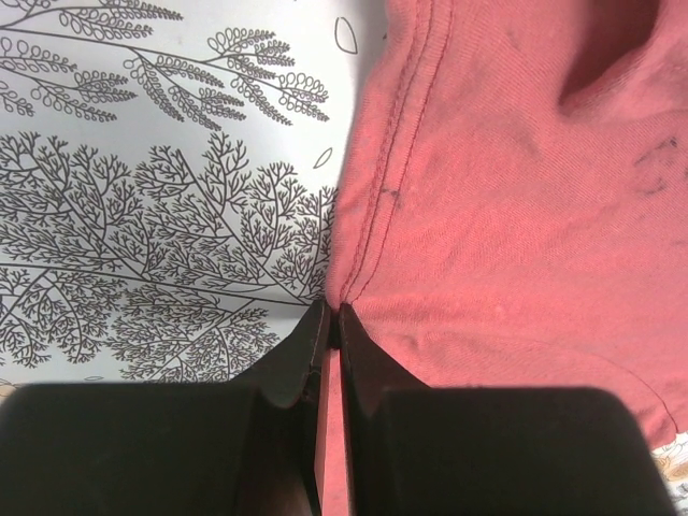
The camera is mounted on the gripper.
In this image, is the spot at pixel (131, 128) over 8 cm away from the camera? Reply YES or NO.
YES
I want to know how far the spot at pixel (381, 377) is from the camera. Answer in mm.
82
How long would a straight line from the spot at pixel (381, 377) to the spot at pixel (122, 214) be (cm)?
9
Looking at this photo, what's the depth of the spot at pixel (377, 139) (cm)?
12
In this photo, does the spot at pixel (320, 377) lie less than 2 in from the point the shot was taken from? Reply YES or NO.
NO
